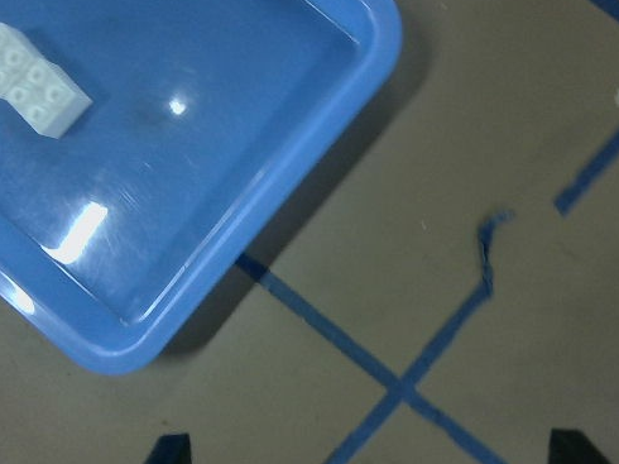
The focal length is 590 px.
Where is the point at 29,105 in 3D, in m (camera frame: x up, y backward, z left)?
(0.073, -0.343, 0.162)

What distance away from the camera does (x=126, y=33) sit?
354 mm

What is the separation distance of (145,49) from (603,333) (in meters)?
0.307

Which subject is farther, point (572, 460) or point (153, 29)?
point (153, 29)

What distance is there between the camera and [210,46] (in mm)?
346

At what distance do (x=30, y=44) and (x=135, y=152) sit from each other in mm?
88

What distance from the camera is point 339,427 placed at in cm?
34.0

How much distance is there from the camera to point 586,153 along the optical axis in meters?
0.316

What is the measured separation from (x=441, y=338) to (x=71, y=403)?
0.229 metres

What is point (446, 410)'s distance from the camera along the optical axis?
0.331 metres

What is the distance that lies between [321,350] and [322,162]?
0.109 meters

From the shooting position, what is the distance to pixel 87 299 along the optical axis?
1.176ft

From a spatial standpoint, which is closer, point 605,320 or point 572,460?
point 572,460

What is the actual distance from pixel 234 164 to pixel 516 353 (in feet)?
0.632

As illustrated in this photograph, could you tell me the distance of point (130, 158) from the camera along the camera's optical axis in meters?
0.355

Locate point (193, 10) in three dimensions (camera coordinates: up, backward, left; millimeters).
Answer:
(130, -347, 68)

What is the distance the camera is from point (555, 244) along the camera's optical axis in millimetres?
320

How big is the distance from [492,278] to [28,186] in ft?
0.928

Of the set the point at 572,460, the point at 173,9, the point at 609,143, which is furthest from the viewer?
the point at 173,9

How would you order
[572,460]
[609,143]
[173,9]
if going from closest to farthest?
[572,460] → [609,143] → [173,9]

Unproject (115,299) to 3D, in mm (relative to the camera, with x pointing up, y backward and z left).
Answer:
(-41, -359, 117)

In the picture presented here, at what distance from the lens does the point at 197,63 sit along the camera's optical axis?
0.348 meters

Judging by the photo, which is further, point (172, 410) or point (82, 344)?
point (172, 410)
